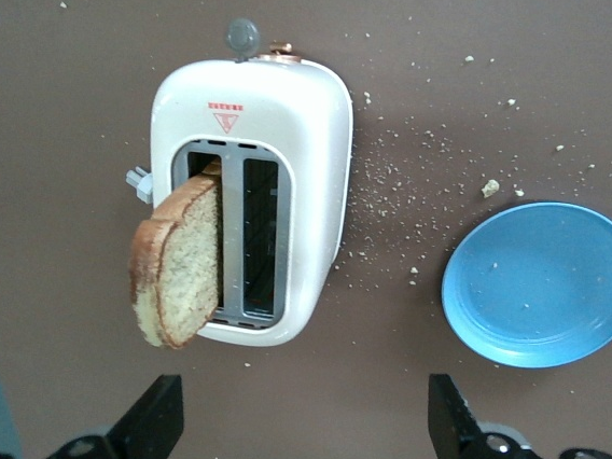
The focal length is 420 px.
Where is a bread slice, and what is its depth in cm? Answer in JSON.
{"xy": [175, 264], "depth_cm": 26.4}
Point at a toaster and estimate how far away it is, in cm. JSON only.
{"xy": [270, 115], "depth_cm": 27.1}
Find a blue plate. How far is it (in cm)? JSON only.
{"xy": [541, 284], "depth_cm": 45.4}
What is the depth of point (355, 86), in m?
0.411
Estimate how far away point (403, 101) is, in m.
0.410
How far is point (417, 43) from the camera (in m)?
0.389
